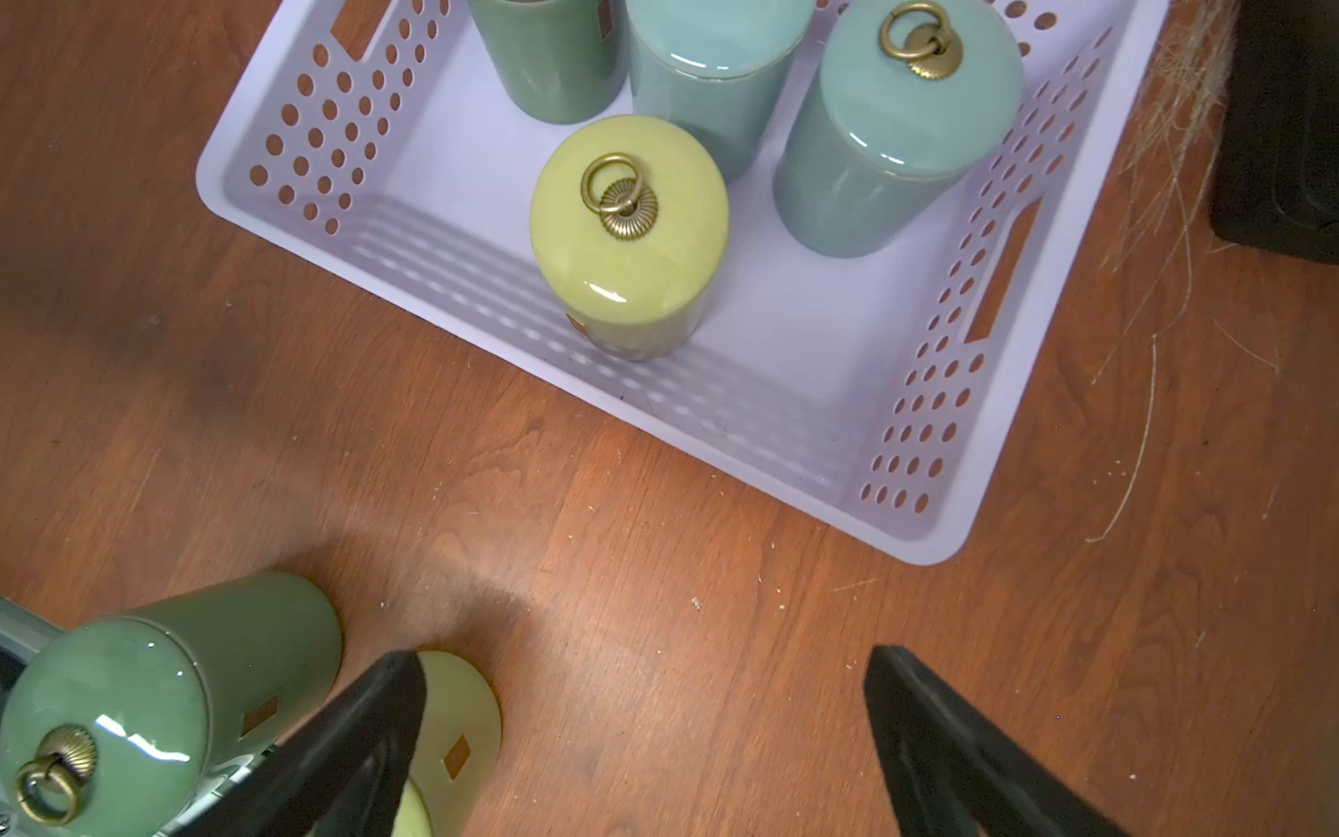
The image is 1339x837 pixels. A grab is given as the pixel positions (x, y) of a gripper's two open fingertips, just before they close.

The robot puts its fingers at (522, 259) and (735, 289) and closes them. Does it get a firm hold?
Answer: Yes

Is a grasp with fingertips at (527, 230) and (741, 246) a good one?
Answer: Yes

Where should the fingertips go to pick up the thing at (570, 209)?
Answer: [[527, 252], [740, 225]]

